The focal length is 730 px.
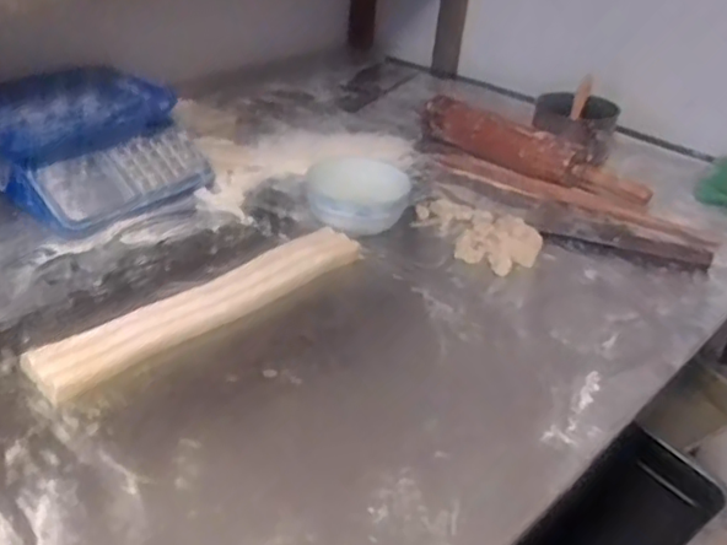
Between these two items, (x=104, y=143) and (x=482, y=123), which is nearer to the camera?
(x=104, y=143)

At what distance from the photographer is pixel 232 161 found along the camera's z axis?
3.953ft

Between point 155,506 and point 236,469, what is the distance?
0.079 metres

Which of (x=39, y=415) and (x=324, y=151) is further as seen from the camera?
(x=324, y=151)

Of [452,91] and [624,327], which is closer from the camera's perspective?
[624,327]

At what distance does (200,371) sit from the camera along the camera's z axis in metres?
0.754

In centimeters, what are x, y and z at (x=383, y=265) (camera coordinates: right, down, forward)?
(2.6, -0.9, 97.3)

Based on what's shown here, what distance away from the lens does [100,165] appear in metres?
1.021

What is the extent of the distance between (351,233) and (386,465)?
39.6cm

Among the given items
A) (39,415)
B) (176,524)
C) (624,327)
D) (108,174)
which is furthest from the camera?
(108,174)

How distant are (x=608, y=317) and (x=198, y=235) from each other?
55.5 cm

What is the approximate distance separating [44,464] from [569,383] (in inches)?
21.46

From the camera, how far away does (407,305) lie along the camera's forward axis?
0.918 meters

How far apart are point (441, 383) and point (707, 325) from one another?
39.4 centimetres

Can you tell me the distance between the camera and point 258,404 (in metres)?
0.732

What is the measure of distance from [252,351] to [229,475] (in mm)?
167

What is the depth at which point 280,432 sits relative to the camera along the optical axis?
0.706 m

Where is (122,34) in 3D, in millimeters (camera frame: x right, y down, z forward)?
(-374, -368, 1111)

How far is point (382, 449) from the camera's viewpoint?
702 millimetres

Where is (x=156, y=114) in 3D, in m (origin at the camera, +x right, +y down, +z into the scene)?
(-0.316, -0.241, 1.098)

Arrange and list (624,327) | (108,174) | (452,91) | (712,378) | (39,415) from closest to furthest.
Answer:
1. (39,415)
2. (624,327)
3. (108,174)
4. (712,378)
5. (452,91)

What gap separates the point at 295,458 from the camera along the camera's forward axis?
2.240ft

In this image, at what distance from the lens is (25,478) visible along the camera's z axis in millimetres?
630
